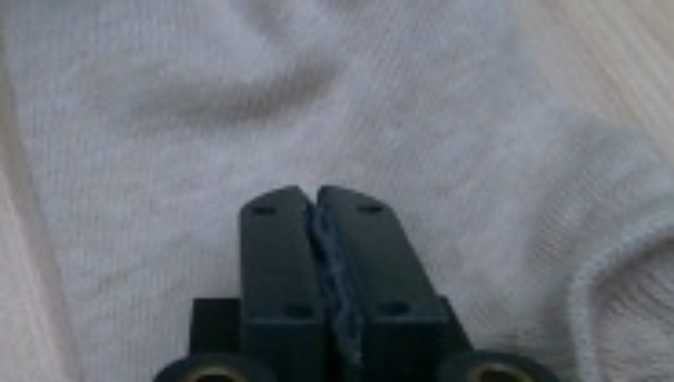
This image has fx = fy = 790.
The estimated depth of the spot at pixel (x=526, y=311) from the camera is 0.098 m.
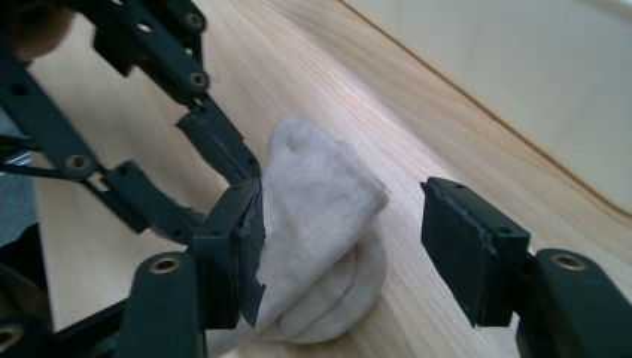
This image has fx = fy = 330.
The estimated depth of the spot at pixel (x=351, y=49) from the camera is 0.220 m.
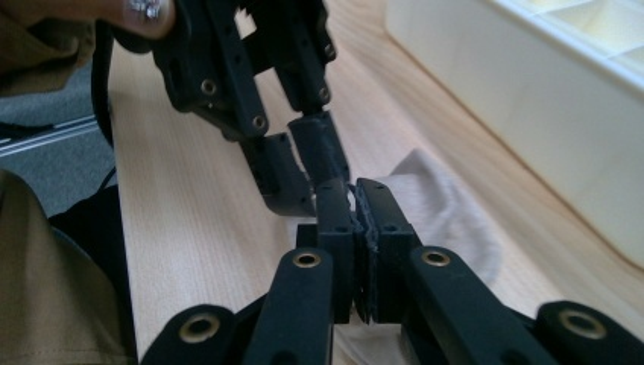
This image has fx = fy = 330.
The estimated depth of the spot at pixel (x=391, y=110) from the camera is 0.242 m.
